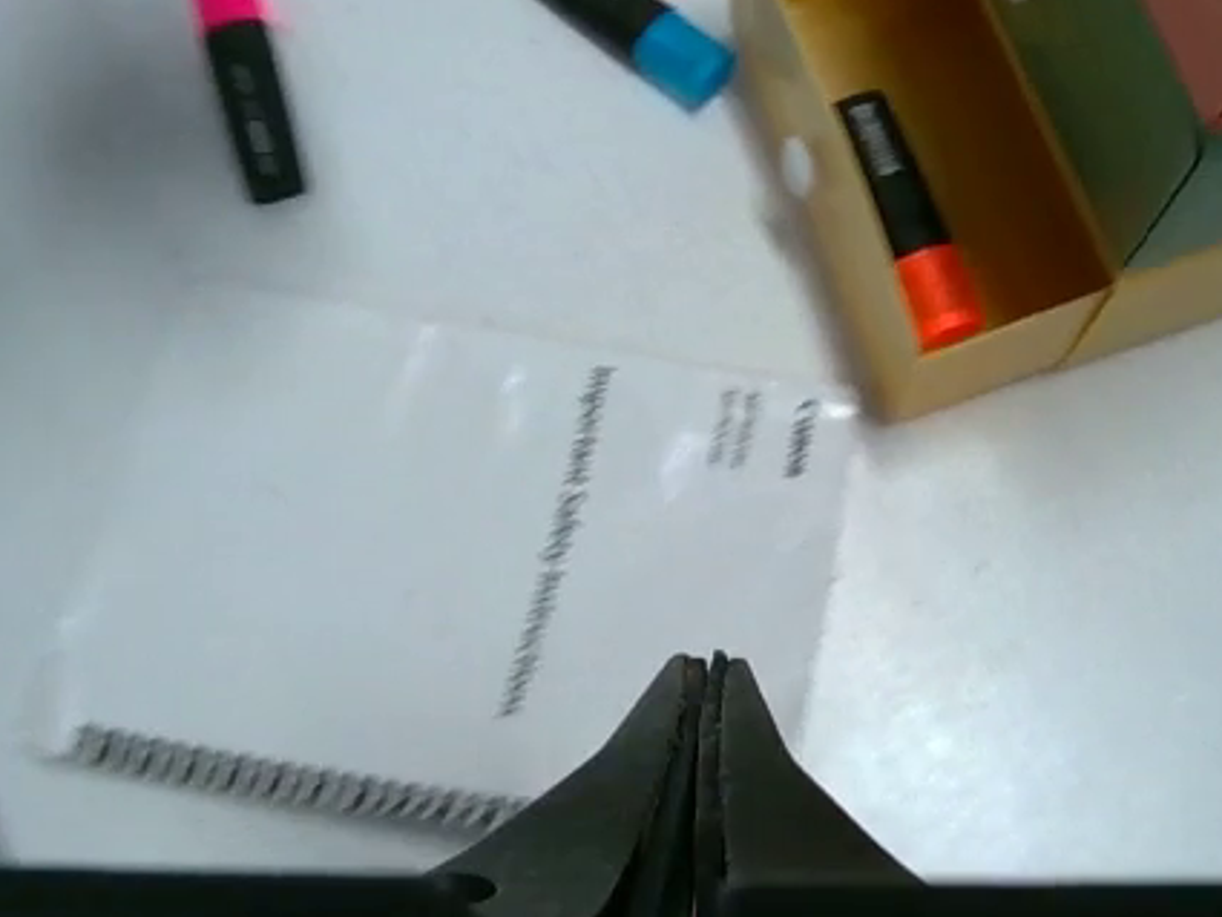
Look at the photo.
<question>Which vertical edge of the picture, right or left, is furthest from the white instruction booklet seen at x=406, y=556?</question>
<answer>Right.</answer>
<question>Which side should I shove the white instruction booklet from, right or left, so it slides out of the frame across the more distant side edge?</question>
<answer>Left.</answer>
